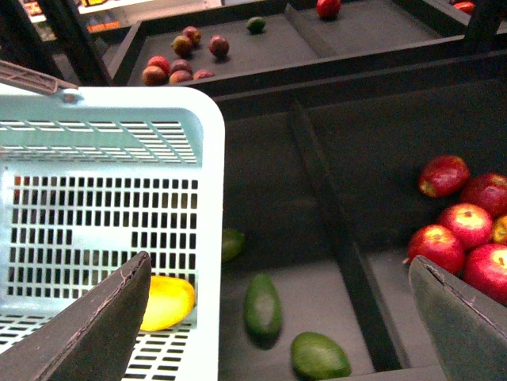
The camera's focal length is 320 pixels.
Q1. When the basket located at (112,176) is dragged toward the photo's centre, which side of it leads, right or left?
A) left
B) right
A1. B)

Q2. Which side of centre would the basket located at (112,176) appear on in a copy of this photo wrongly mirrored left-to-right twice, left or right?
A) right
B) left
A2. B)

